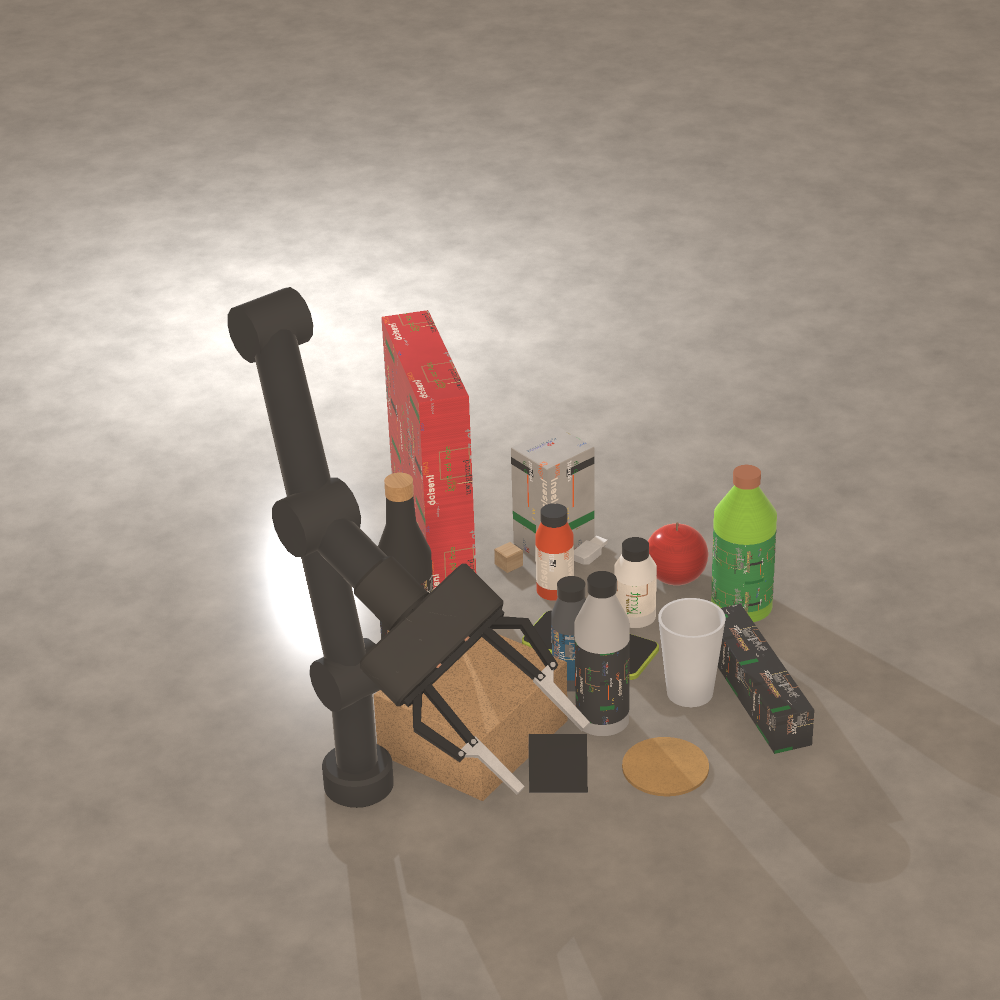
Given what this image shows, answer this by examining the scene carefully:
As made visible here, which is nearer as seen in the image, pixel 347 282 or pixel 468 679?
pixel 468 679

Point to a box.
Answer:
(764, 684)

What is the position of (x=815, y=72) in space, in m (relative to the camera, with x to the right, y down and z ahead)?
(0.540, -0.731, 3.745)

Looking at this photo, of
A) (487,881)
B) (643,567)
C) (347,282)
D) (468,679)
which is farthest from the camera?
(347,282)

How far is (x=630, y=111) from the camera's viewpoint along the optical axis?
362.9cm

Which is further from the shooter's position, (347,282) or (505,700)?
(347,282)

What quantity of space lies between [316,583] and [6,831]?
0.417 m

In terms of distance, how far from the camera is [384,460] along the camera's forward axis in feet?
9.006

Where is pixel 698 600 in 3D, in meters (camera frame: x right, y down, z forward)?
(0.209, 0.106, 2.310)

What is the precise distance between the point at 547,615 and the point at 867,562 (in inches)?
15.16

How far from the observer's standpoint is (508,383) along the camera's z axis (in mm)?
2896

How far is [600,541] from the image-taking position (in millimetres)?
2563

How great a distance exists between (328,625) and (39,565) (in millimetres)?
603

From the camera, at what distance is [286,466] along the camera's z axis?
1937 millimetres

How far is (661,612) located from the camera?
229.3 centimetres

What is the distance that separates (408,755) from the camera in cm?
223.9

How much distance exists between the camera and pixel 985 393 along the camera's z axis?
2840 millimetres

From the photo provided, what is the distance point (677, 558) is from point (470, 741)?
2.101 feet
